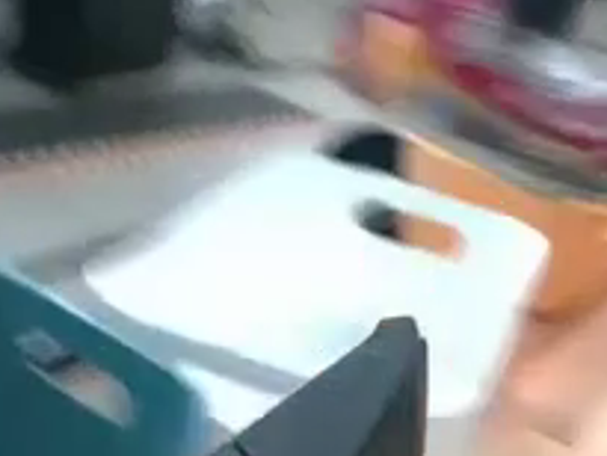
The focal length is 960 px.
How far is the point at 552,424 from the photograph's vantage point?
46.0cm

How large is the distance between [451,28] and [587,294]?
11.86 inches

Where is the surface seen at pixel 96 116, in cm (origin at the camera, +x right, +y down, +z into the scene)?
(-68.3, -38.2, 348.3)

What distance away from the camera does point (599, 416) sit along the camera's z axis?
18.57 inches

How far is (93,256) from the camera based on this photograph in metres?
2.520

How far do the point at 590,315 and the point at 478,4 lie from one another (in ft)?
1.011

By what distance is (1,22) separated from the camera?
4188 millimetres

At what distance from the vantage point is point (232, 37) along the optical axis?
4715 mm

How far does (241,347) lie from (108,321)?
55 mm

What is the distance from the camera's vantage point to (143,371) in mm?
311

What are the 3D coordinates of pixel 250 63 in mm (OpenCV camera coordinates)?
(-219, -736, 4417)

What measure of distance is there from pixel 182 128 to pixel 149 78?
55.7 centimetres

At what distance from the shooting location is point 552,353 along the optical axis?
0.525 metres

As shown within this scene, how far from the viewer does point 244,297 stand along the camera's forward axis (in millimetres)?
368

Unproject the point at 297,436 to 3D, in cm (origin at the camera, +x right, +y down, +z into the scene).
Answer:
(0.0, 1.6, 7.7)

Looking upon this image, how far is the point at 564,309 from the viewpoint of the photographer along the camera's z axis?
1.857ft
